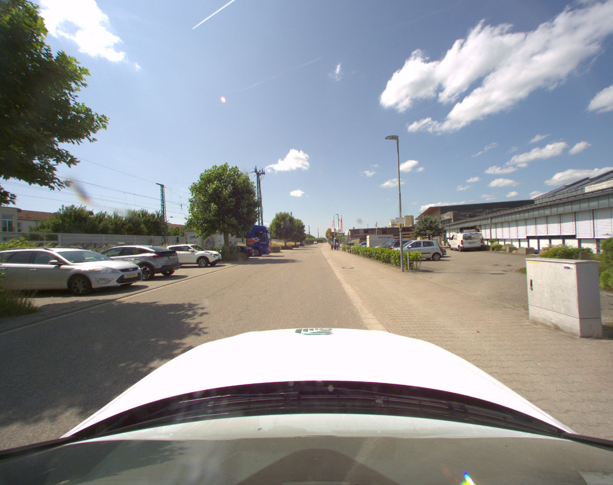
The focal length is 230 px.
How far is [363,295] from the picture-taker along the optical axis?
6.41 meters

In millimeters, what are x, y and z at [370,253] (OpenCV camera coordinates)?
(5113, 1066, 19523)

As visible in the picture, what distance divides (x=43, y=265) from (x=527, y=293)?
12.7 m

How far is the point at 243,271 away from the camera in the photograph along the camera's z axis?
1275cm

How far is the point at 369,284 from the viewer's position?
7978 millimetres

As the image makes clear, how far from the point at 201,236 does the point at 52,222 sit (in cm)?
2356

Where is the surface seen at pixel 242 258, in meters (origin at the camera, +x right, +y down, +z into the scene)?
(-6.25, 1.58, 20.99)

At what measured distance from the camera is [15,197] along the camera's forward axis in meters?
5.42

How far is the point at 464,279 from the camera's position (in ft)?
27.7

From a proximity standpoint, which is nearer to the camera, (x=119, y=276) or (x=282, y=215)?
(x=119, y=276)

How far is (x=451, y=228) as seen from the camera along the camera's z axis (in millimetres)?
35447

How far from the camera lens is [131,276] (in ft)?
25.8

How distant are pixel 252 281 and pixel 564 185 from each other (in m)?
38.0

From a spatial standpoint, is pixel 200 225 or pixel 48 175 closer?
pixel 48 175

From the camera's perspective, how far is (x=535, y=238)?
54.2 ft

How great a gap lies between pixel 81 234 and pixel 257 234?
2228 centimetres

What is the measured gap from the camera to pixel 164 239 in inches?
1711

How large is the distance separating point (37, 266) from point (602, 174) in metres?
39.9

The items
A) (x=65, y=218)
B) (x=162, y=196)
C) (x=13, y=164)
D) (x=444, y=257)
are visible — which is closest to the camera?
(x=13, y=164)

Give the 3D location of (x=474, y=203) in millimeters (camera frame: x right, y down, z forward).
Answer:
(38156, -8570, 53376)

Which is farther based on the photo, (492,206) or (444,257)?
(492,206)

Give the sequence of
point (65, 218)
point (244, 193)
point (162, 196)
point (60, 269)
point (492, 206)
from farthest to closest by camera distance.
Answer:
point (492, 206)
point (162, 196)
point (65, 218)
point (244, 193)
point (60, 269)

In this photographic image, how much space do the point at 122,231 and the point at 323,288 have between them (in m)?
42.6
